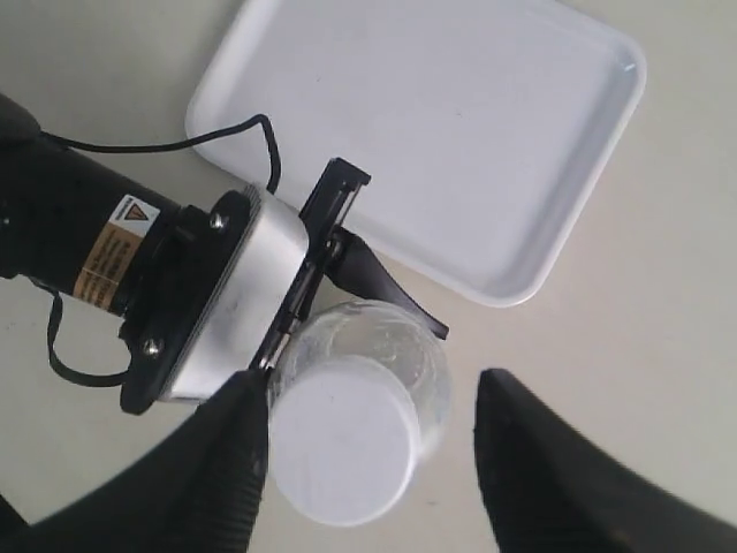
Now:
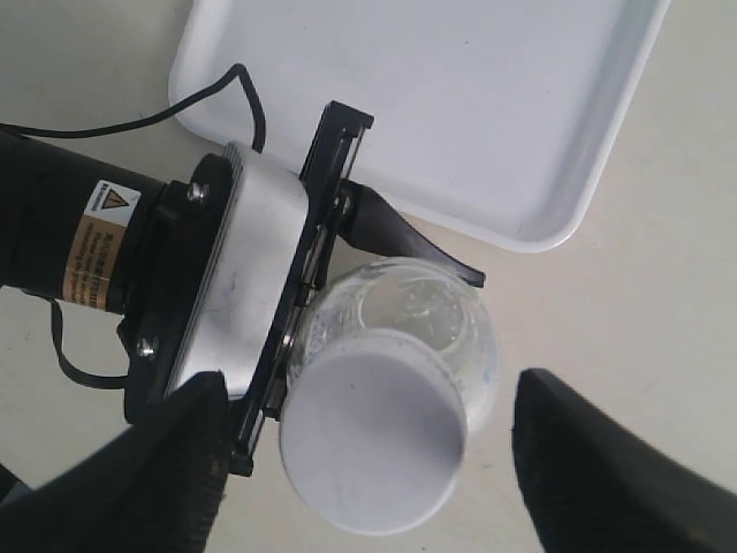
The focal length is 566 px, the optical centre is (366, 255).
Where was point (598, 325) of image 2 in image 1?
[547, 382]
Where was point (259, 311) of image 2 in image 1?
[255, 329]
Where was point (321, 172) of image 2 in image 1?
[319, 216]
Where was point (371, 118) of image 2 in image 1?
[368, 176]
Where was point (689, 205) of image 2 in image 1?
[638, 285]
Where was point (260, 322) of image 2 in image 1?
[253, 339]
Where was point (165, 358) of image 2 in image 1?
[167, 358]
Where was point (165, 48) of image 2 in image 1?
[186, 79]
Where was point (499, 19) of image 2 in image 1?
[490, 98]
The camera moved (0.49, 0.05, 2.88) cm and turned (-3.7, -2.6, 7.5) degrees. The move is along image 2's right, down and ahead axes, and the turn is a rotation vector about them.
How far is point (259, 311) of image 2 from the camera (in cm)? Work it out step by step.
Same point in image 1: (255, 329)
Lens distortion: small
Without the rotation = (255, 329) rotated by (3.7, 2.6, -7.5) degrees = (290, 304)
Parallax in x = 290 − 259 = 31 px
Pixels from centre = 290 − 366 = -76 px
Depth = (focal length × move right − pixels from centre × move ahead) / parallax = (566 × 0.49 − (-76) × 2.88) / 31 = (277.34 − (-218.88)) / 31 = 496.22 / 31 = 16.0 cm
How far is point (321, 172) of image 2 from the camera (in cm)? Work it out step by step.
Same point in image 1: (319, 216)
Lens distortion: small
Without the rotation = (319, 216) rotated by (3.7, 2.6, -7.5) degrees = (337, 184)
Parallax in x = 337 − 321 = 16 px
Pixels from centre = 337 − 366 = -29 px
Depth = (focal length × move right − pixels from centre × move ahead) / parallax = (566 × 0.49 − (-29) × 2.88) / 16 = (277.34 − (-83.52)) / 16 = 360.86 / 16 = 22.6 cm
